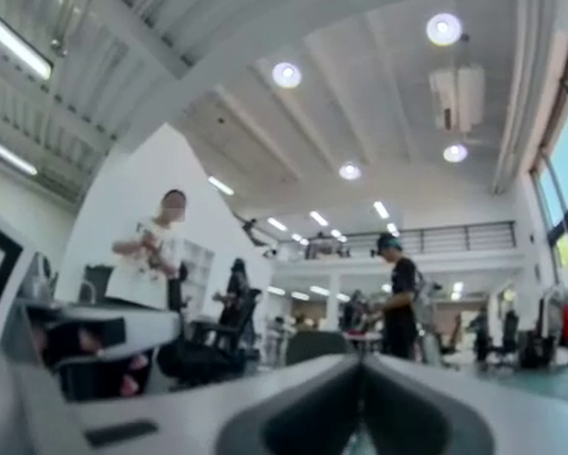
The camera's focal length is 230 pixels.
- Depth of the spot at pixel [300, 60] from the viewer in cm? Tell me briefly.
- Relative to the camera, the spot at pixel [300, 60] sits at a depth of 474 centimetres.
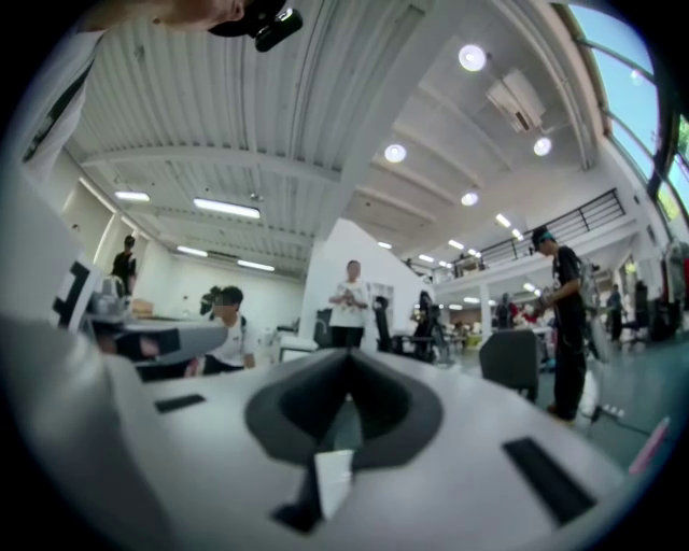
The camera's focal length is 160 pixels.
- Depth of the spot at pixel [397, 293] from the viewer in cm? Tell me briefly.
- Relative to the camera, the spot at pixel [397, 293] sits at a depth of 438 centimetres.
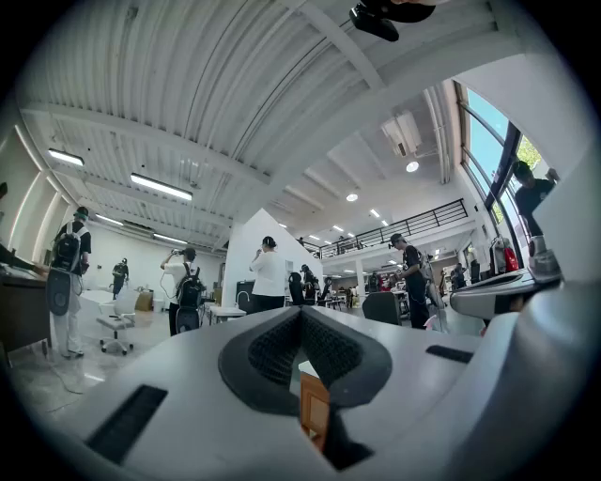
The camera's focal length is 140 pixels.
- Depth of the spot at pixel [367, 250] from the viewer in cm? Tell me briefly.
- Relative to the camera, the spot at pixel [367, 250] sits at a depth of 636 centimetres.
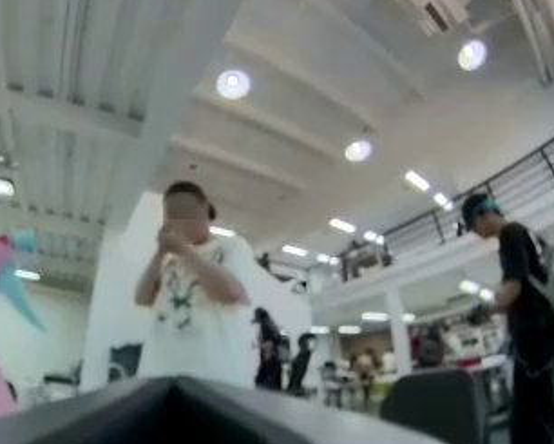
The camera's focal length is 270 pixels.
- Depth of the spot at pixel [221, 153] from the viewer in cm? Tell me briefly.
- Relative to the camera, the spot at pixel [221, 153] sits at a depth of 684 centimetres.
